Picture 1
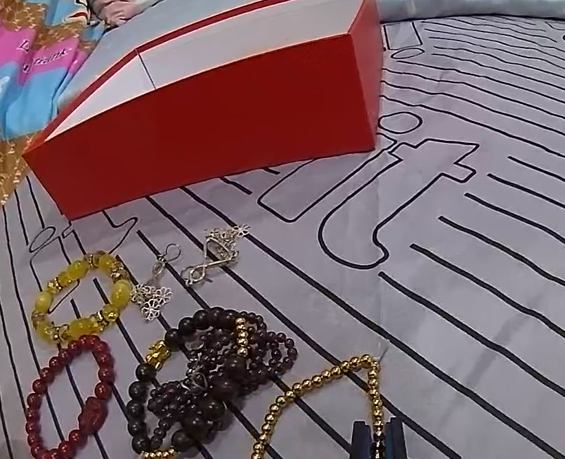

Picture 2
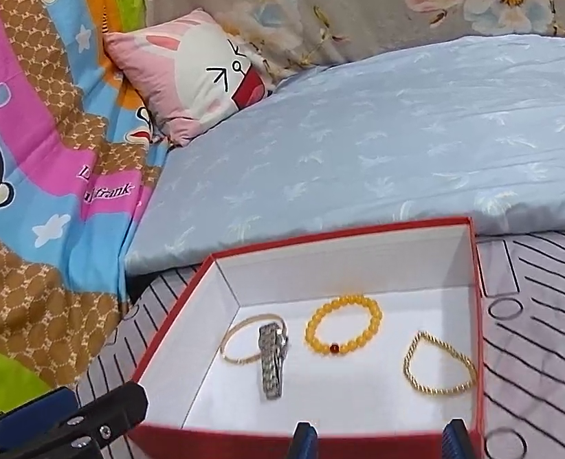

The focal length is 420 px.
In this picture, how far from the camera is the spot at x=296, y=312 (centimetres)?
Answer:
37.0 cm
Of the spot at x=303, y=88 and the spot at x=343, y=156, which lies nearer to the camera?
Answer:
the spot at x=343, y=156
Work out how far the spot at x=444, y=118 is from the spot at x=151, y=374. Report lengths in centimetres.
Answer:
51.3 cm
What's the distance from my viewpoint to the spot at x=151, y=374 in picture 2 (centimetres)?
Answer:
29.2 cm
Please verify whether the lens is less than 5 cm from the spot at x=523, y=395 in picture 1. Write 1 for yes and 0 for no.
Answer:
0
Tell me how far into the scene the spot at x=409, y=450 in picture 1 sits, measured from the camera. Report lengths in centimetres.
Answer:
10.9 cm
